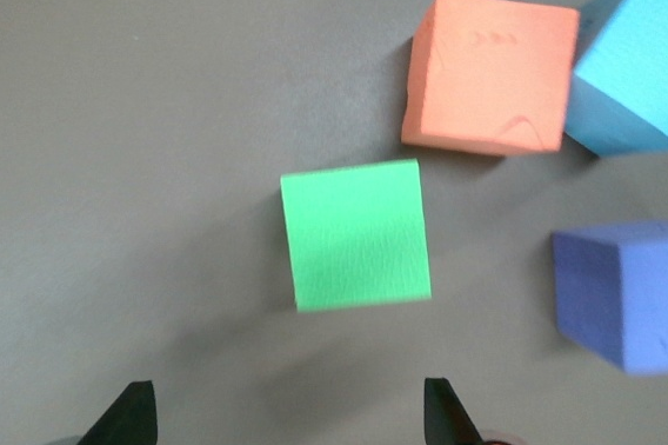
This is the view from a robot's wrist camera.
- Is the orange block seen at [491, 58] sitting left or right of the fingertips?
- Right
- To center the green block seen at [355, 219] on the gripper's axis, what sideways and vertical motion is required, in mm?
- Right by 27 mm; up by 56 mm
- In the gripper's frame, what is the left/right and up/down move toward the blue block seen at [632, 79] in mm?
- Right by 146 mm; up by 117 mm
